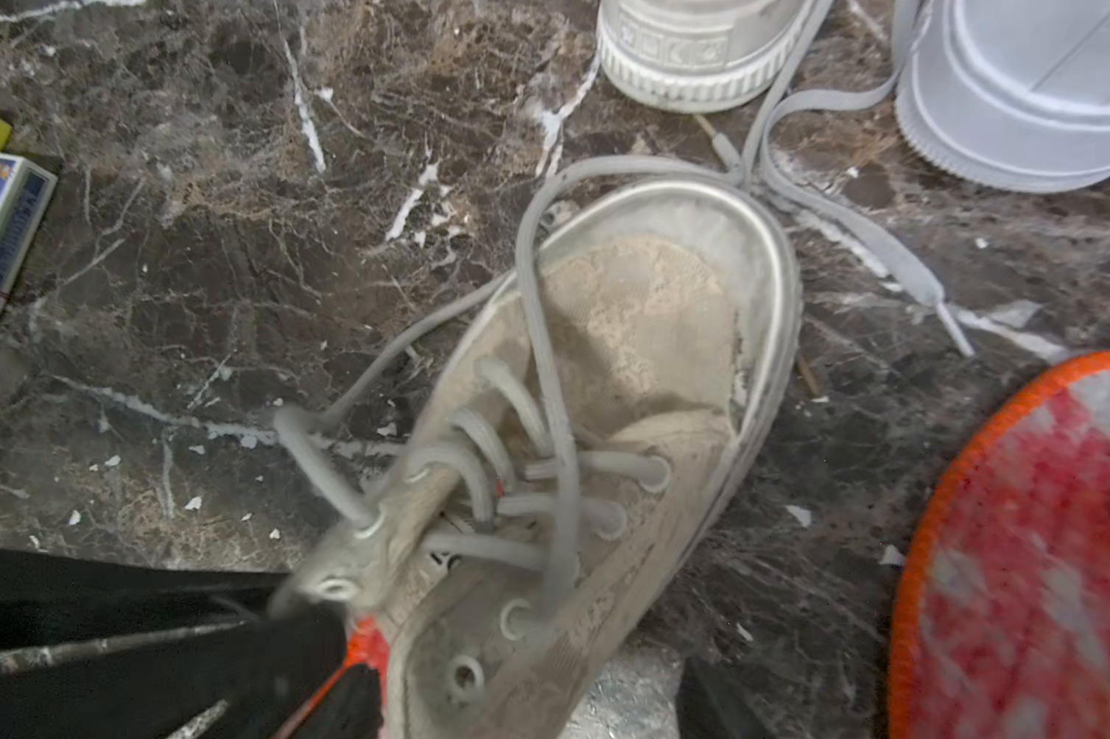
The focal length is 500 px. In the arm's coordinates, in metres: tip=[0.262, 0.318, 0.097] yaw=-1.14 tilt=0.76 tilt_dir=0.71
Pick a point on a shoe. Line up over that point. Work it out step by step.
Shoe: pixel (645, 322)
Where the gripper would land: (545, 666)
Error right in the picture ≈ 0.026 m
Error up in the picture ≈ 0.084 m
Picture right, in the arm's axes = (cos(yaw), sin(yaw)) = (cos(-1.14), sin(-1.14)) = (0.418, -0.909)
Picture up, in the arm's axes = (-sin(yaw), cos(yaw)) = (0.909, 0.418)
Move = error right × picture right + error up × picture up = 0.026 × (0.418, -0.909) + 0.084 × (0.909, 0.418) = (0.087, 0.011) m
Goal = tip + move = (0.262, 0.318) + (0.087, 0.011) = (0.349, 0.329) m
Distance to move = √(0.087² + 0.011²) = 0.088 m
Lined up to begin with (within 0.02 m)? 0.088 ≥ 0.02, so no
